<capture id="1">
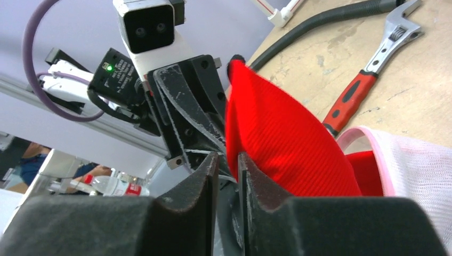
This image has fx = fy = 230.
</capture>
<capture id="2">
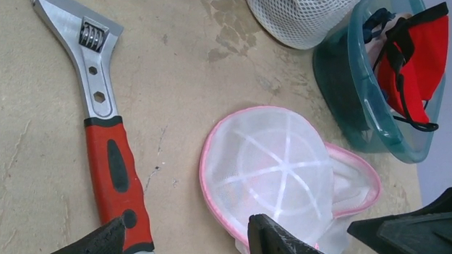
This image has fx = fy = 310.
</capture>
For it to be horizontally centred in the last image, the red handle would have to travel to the right.
